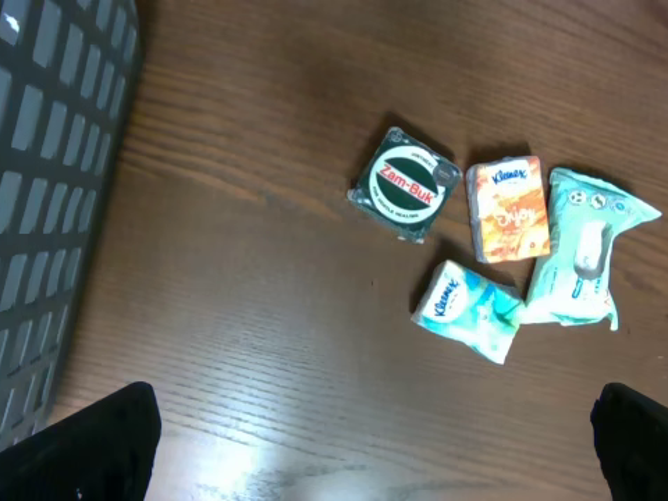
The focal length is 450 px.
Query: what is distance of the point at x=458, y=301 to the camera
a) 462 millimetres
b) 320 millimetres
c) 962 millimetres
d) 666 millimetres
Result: b
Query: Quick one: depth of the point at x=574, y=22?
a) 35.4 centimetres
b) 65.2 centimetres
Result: a
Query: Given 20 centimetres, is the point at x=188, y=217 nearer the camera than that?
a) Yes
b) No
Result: b
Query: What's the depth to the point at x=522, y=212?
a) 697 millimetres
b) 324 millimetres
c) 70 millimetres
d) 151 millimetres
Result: b
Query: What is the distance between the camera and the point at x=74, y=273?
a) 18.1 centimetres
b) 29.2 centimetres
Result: b
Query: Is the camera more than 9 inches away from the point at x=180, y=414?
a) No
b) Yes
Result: b
